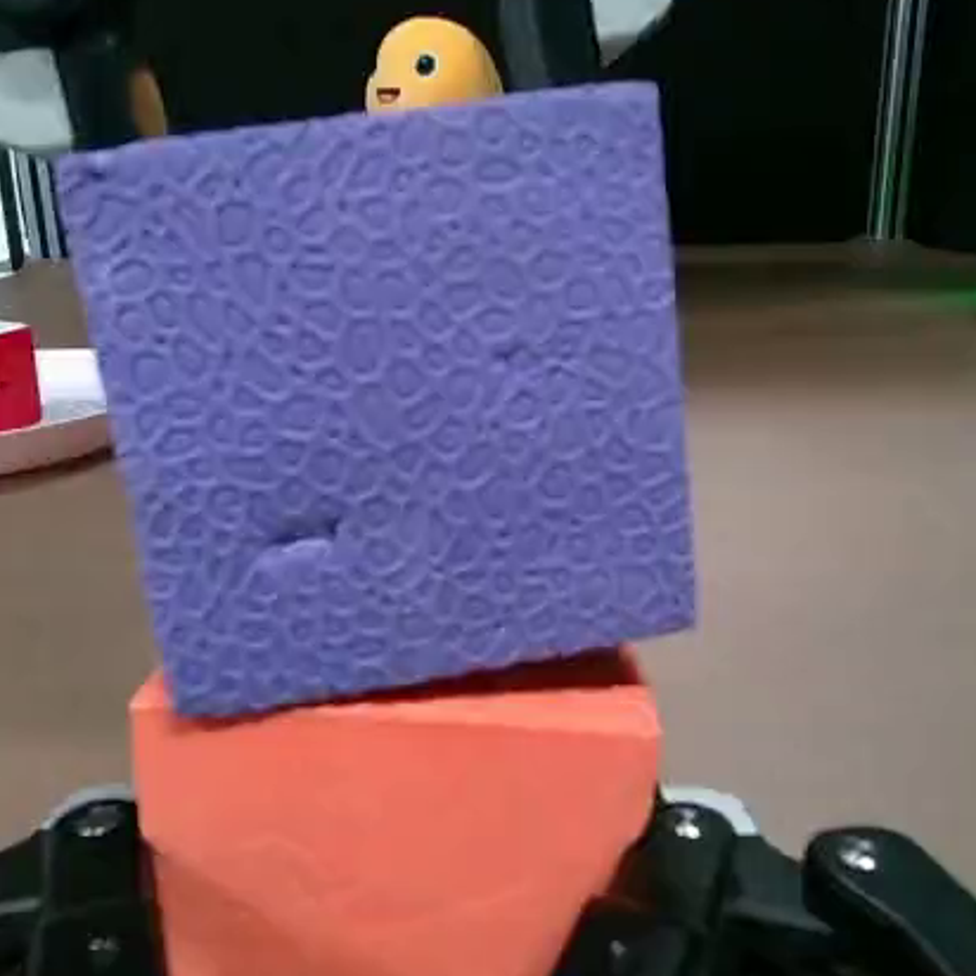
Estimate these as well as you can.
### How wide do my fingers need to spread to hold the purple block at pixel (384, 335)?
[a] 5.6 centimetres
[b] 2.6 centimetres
[a]

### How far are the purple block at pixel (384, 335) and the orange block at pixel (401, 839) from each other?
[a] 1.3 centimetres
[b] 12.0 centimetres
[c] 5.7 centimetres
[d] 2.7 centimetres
[c]

